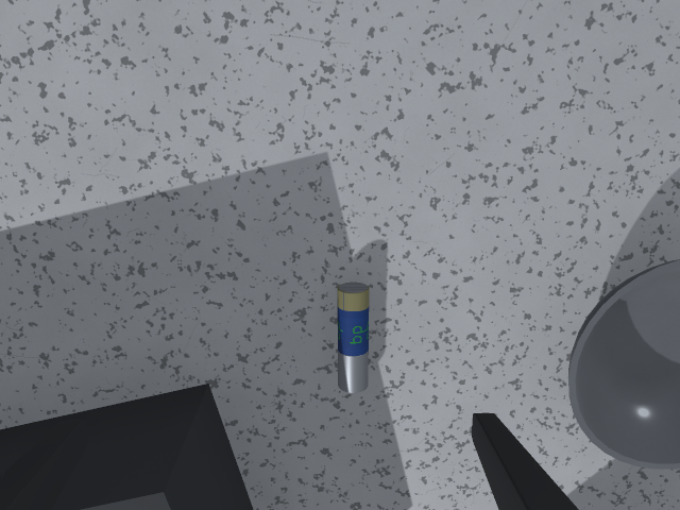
**distance camera the bowl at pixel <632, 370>
In centimeters, please.**
25.4

**Should the hand be moved left or right to match up with the bowl?**
right

**How far to the side of the end effector does the battery lie? In centimeters, please.**
2.4 to the right

**Please estimate the fingertips' distance from the spot at pixel <169, 409>. In centimeters, please.**
13.5

